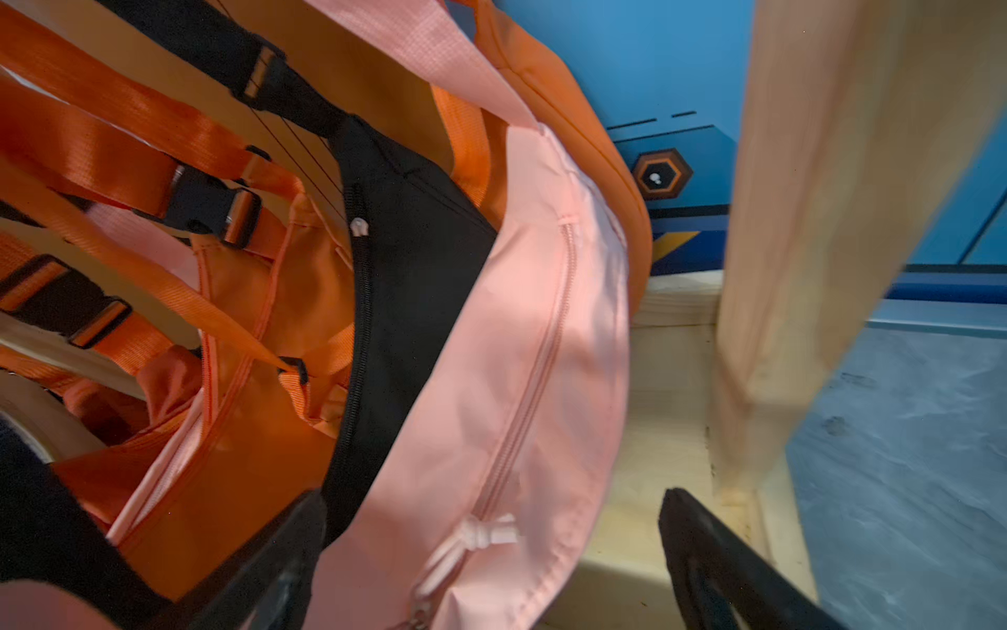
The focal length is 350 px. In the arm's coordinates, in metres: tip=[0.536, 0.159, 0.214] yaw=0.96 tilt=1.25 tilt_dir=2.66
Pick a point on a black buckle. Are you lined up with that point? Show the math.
Black buckle: pixel (201, 204)
Going straight down, the gripper lands at: (550, 554)
Error right in the image ≈ -0.197 m
Error up in the image ≈ 0.186 m
Image right, in the arm's axes = (cos(yaw), sin(yaw)) = (cos(0.96), sin(0.96)) = (0.574, 0.819)
Image up, in the arm's axes = (-sin(yaw), cos(yaw)) = (-0.819, 0.574)
Move = error right × image right + error up × image up = -0.197 × (0.574, 0.819) + 0.186 × (-0.819, 0.574) = (-0.265, -0.055) m
New position = tip + move = (0.536, 0.159) + (-0.265, -0.055) = (0.271, 0.104) m
Distance to move = √((-0.265)² + (-0.055)²) = 0.271 m
Lined up (within 0.02 m)? 0.271 ≥ 0.02, so no
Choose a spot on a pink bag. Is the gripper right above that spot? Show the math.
Pink bag: pixel (459, 547)
Going straight down, the gripper lands at: (550, 554)
Error right in the image ≈ -0.035 m
Error up in the image ≈ 0.003 m
Image right, in the arm's axes = (cos(yaw), sin(yaw)) = (cos(0.96), sin(0.96)) = (0.574, 0.819)
Image up, in the arm's axes = (-sin(yaw), cos(yaw)) = (-0.819, 0.574)
Move = error right × image right + error up × image up = -0.035 × (0.574, 0.819) + 0.003 × (-0.819, 0.574) = (-0.023, -0.027) m
New position = tip + move = (0.536, 0.159) + (-0.023, -0.027) = (0.513, 0.132) m
Distance to move = √((-0.023)² + (-0.027)²) = 0.035 m
Lined up (within 0.02 m)? 0.035 ≥ 0.02, so no
